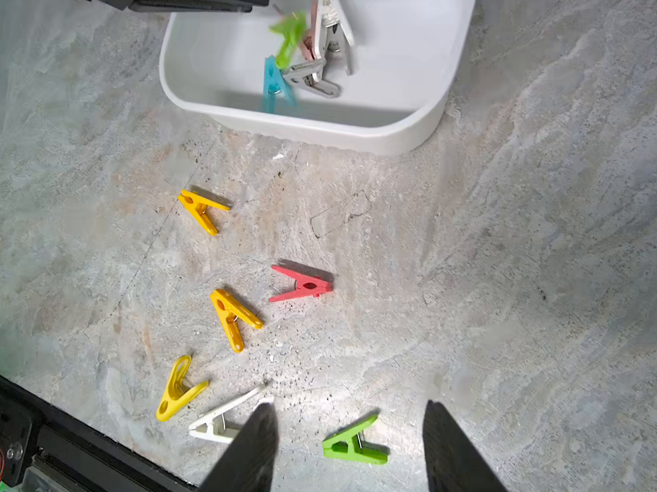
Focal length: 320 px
Operator: If you index the photo as a matrix with rows counted from the top, does the white clothespin at column 333, row 35 sit in an earlier row than the green clothespin at column 343, row 444?
1) no
2) yes
Robot: 2
Operator: Measuring in pixels up from the bottom edge of the photo, is the white clothespin at column 333, row 35 at a lesser height than the red clothespin at column 308, row 286?
1) no
2) yes
Robot: 1
